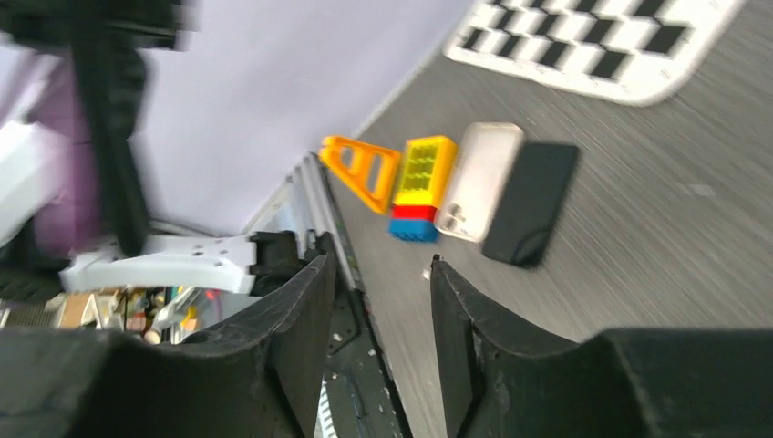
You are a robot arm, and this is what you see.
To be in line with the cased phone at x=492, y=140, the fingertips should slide 13.4 cm to the right.
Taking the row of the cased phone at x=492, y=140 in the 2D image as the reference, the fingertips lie below it.
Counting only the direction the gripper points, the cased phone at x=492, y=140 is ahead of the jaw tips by 31.5 cm.
